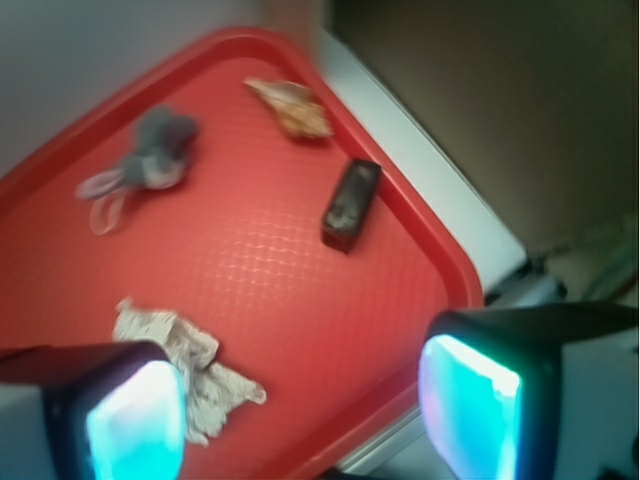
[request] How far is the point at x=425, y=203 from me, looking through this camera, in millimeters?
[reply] 216 millimeters
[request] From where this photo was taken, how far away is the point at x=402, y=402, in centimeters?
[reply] 19.9 centimeters
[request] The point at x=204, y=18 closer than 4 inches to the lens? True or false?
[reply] false
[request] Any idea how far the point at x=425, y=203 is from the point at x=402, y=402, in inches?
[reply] 5.0 inches
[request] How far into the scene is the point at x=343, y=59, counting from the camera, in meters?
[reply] 0.258 meters
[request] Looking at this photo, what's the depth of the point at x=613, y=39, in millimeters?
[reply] 109 millimeters
